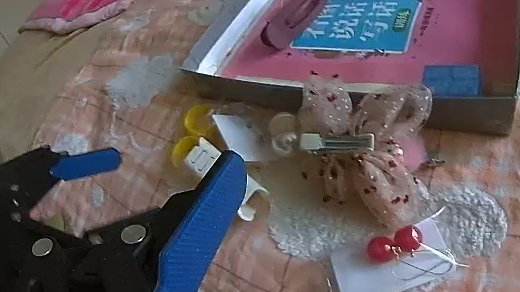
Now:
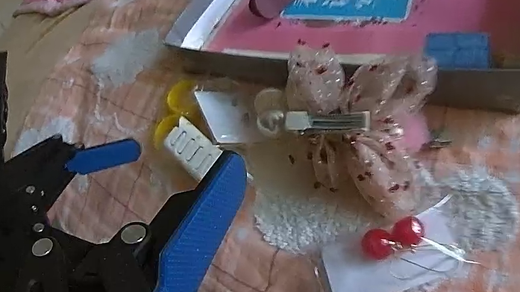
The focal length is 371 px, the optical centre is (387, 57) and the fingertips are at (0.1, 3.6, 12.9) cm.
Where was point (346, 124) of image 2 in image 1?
[354, 145]
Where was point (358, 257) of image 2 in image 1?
[363, 261]
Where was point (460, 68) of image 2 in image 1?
[453, 96]
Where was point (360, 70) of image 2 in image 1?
[366, 98]
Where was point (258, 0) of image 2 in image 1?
[269, 31]
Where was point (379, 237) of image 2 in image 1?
[382, 243]
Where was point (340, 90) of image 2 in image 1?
[349, 115]
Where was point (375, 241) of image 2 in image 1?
[379, 246]
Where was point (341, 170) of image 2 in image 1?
[348, 185]
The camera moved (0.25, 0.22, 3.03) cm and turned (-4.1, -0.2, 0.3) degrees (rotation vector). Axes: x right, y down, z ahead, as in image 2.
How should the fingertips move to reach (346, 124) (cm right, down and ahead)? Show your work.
In image 1: (354, 145)
Lens distortion: small
Without the rotation = (354, 145) rotated by (4.1, 0.2, -0.3) degrees = (356, 118)
Parallax in x = 356 − 346 = 10 px
Pixels from centre = 356 − 387 = -31 px
Depth = (focal length × move right − pixels from centre × move ahead) / parallax = (371 × 0.25 − (-31) × 3.03) / 10 = (92.75 − (-93.93)) / 10 = 186.68 / 10 = 18.7 cm
Right of the camera = (x − centre x) × depth / focal length = (346 − 387) × 18.7 / 371 = -2.1 cm
Down from the camera = (y − centre y) × depth / focal length = (124 − 57) × 18.7 / 371 = 3.4 cm
From the fingertips = (right, down, depth) − fingertips = (-2.1, 3.4, 18.7) − (0.1, 3.6, 12.9) = (-2.2, -0.2, 5.8) cm
If I closed now, would that point be between the fingertips? no
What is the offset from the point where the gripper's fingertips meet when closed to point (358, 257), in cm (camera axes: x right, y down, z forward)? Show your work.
In image 1: (363, 261)
Lens distortion: too large to triangulate
Depth by eye ≈ 17.7 cm
Right of the camera ≈ -1.6 cm
Down from the camera ≈ 10.7 cm
From the fingertips = (right, down, depth) − fingertips = (-1.6, 10.7, 17.7) − (0.1, 3.6, 12.9) = (-1.7, 7.1, 4.8) cm
If I closed now, would that point be between the fingertips? no
